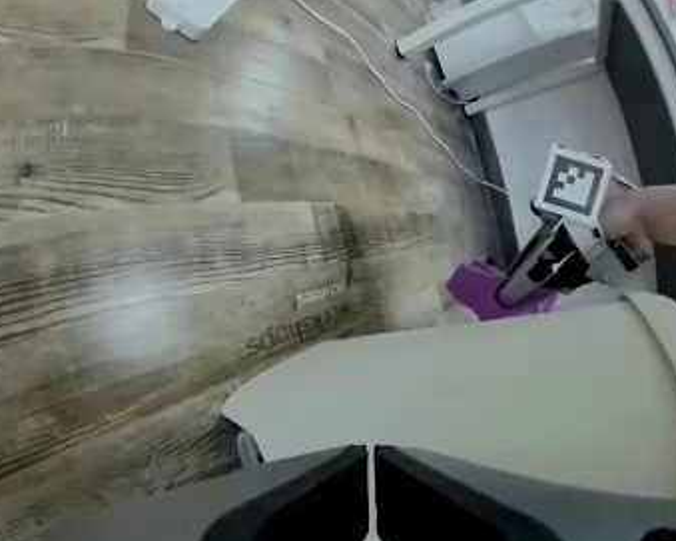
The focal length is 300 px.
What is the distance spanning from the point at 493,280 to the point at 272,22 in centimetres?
56.3

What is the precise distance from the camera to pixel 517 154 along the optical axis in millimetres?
1309

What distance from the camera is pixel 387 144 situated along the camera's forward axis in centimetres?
68.3

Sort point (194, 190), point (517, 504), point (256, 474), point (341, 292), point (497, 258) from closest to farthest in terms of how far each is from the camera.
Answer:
1. point (517, 504)
2. point (256, 474)
3. point (194, 190)
4. point (341, 292)
5. point (497, 258)

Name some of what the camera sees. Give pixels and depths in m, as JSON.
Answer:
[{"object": "cloth", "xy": [485, 286], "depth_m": 0.351}]

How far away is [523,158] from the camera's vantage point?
50.93 inches

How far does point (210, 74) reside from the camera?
0.360 meters

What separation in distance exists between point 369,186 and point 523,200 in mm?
1141

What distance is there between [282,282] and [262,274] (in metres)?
0.031

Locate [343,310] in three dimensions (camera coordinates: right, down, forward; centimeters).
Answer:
(0.9, 6.2, 46.7)

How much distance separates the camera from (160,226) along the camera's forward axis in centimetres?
29.0

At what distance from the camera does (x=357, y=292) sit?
1.643 ft

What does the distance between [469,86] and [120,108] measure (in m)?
1.446

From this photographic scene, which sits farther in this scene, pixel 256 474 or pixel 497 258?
pixel 497 258

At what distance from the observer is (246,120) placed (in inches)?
15.47

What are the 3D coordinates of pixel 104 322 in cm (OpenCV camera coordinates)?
(-20.9, 4.2, 23.6)

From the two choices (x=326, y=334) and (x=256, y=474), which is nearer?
(x=256, y=474)

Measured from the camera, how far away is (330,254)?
468 millimetres
